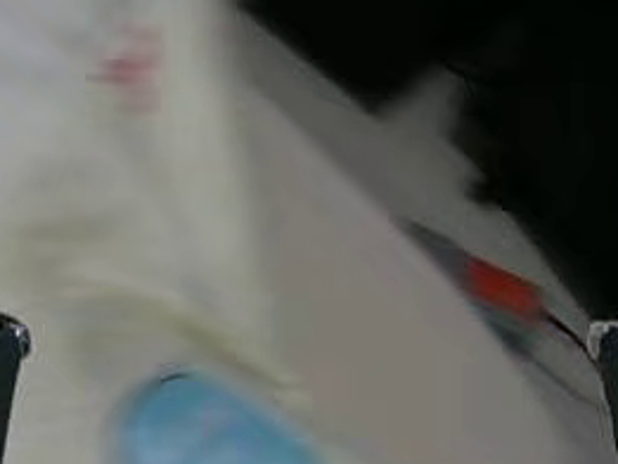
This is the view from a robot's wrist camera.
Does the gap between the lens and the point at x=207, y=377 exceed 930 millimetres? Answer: No
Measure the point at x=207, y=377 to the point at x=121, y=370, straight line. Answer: A straight line from the point at x=207, y=377 to the point at x=121, y=370 would be 44 millimetres long.
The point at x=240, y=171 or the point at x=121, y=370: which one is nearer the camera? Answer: In this photo, of the point at x=240, y=171 and the point at x=121, y=370, the one closer to the camera is the point at x=121, y=370.
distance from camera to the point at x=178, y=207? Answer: The point at x=178, y=207 lies at roughly 485 millimetres from the camera.
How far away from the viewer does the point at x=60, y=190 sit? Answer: Relative to the camera, the point at x=60, y=190 sits at a depth of 425 millimetres.
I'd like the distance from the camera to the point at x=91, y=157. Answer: The range from the camera to the point at x=91, y=157 is 447 millimetres.
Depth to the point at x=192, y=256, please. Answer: The camera is separated from the point at x=192, y=256 by 475 millimetres.
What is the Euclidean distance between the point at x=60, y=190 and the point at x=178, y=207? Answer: The segment joining the point at x=60, y=190 and the point at x=178, y=207 has a length of 76 millimetres.
